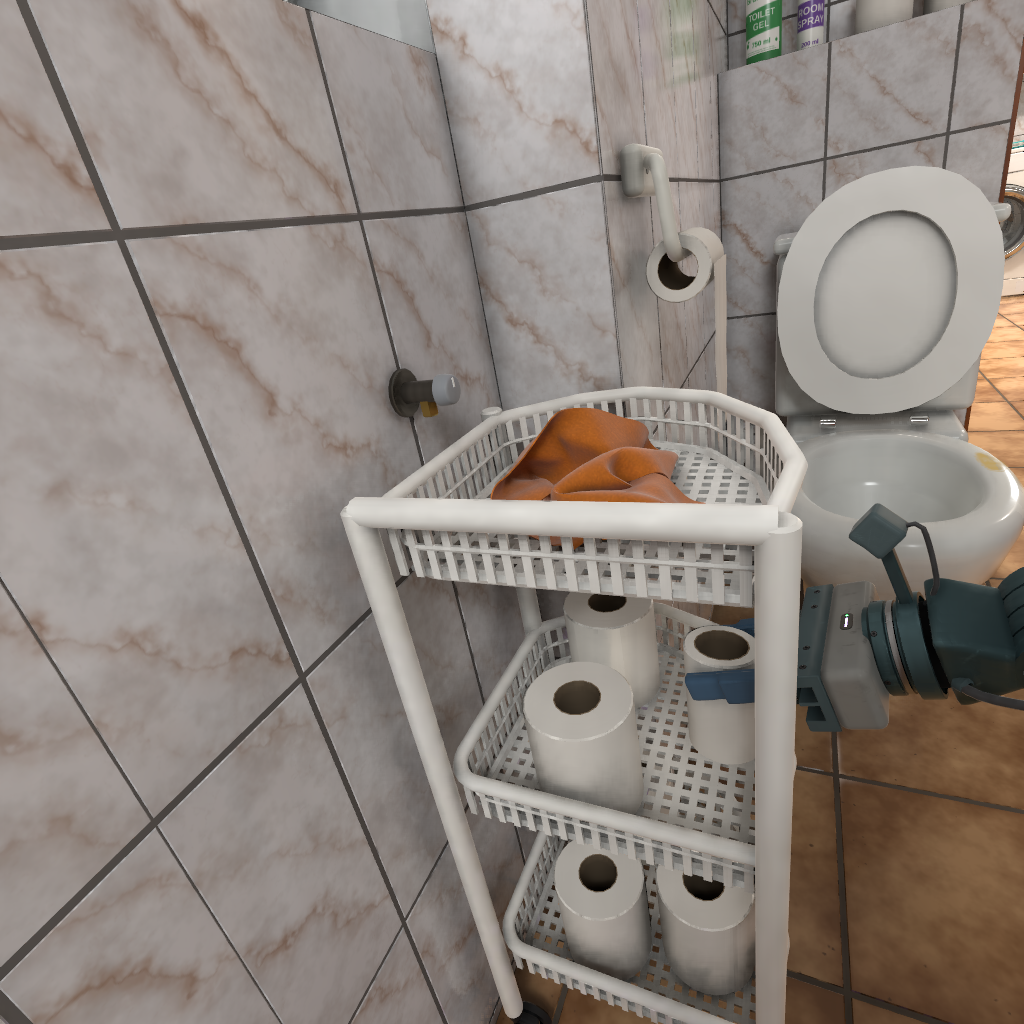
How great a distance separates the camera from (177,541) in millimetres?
341

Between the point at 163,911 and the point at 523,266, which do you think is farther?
the point at 523,266

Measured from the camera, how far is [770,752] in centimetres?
36.0

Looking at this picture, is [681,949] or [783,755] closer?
[783,755]

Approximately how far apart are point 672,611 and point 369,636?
37.1 cm

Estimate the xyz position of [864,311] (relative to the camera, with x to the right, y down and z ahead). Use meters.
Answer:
(0.685, -0.389, 1.137)

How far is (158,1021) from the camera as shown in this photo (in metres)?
0.339

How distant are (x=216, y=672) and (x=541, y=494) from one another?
0.850 feet

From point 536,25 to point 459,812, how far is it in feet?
2.362

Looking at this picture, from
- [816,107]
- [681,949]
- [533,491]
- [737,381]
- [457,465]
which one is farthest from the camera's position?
[737,381]

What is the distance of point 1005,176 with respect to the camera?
4.195ft

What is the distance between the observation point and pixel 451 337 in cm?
60.4

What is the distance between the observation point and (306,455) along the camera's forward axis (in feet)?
1.410

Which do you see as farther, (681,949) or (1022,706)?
(681,949)

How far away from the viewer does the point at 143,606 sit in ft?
1.065

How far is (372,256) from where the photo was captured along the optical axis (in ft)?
1.608

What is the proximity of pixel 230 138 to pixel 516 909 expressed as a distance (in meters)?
0.780

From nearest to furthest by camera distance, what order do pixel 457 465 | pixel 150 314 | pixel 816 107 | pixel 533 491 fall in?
pixel 150 314 < pixel 533 491 < pixel 457 465 < pixel 816 107

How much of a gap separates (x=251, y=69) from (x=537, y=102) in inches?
10.82

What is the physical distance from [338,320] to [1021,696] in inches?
50.51

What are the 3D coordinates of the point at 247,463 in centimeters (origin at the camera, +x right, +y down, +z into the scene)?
(-17.3, -3.2, 38.4)

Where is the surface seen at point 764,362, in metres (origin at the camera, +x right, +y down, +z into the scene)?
(0.622, -0.368, 1.442)

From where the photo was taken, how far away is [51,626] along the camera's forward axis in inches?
11.21
